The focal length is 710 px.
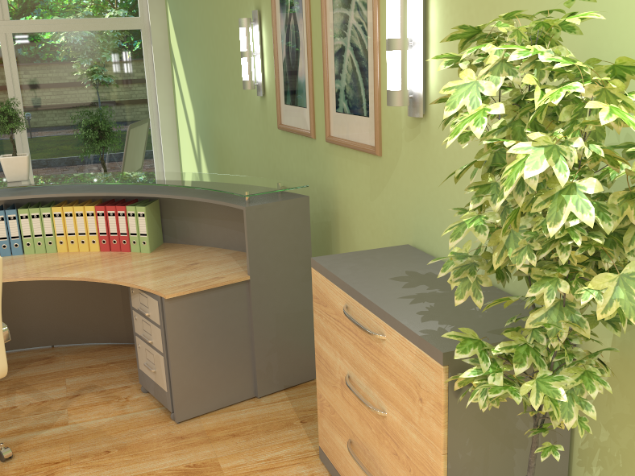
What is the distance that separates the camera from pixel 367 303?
2516 millimetres

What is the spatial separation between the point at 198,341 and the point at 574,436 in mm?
1971

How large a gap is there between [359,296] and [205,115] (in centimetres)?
498

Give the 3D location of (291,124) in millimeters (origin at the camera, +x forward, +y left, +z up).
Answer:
(4620, 169, 730)

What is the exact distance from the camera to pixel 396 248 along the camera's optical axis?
313 cm

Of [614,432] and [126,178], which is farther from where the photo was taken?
[126,178]

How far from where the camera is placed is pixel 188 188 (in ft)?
13.8

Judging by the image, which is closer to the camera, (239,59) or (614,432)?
(614,432)

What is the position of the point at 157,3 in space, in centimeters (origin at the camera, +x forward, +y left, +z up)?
(861, 192, 281)

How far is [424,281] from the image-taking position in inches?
105

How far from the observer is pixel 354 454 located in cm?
274

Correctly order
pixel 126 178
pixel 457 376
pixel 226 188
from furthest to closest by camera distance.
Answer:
1. pixel 126 178
2. pixel 226 188
3. pixel 457 376

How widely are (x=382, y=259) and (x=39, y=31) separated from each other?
271 inches

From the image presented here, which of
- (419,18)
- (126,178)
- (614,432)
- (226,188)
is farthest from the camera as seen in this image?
(126,178)

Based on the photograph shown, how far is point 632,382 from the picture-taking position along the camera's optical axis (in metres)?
2.01

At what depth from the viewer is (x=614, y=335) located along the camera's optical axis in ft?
6.75

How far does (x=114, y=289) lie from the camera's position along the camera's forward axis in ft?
15.2

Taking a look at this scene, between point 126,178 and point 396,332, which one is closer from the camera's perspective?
point 396,332

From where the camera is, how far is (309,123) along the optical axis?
14.0 feet

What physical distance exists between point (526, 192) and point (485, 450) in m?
0.96

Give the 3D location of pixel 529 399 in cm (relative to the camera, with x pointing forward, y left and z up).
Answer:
(174, -52, -39)

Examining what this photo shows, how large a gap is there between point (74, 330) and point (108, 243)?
31.6 inches

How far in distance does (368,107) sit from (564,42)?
1.43 meters
